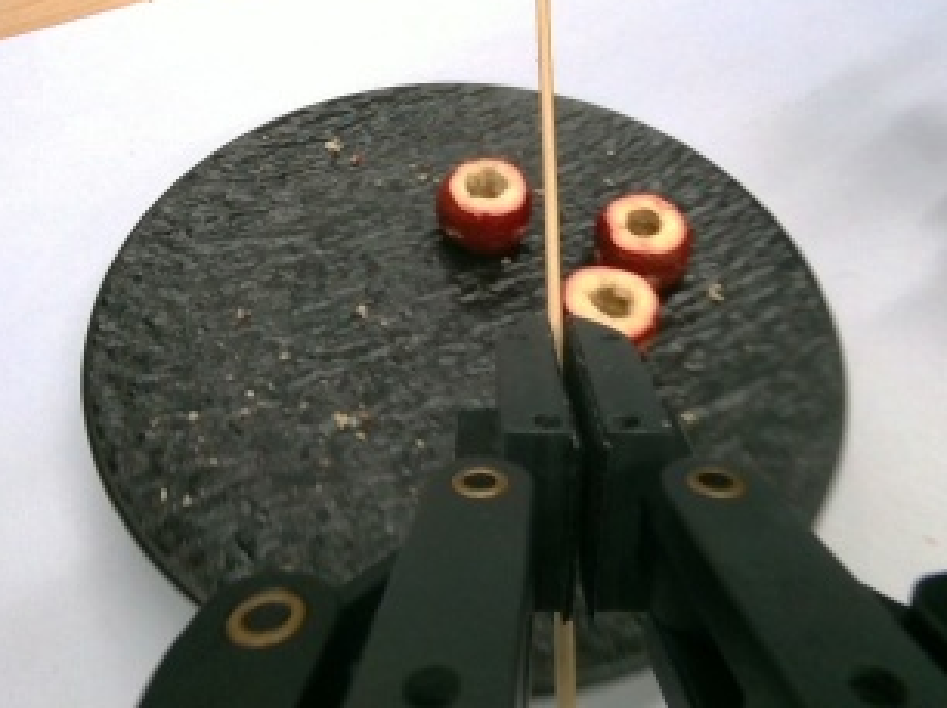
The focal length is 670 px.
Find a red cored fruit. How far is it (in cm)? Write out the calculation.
Pixel: (487, 190)
Endpoints: (437, 207), (530, 207)
Apparent size = 530 - 437 = 93 px
Actual size ≈ 2.9 cm
Distance = focal length * actual size / apparent size = 670 * 2.9 / 93 = 20.9 cm
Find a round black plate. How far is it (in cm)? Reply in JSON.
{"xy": [295, 326], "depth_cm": 19.4}
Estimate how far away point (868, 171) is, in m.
0.281
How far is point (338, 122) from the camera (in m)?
0.240
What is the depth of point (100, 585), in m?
0.160
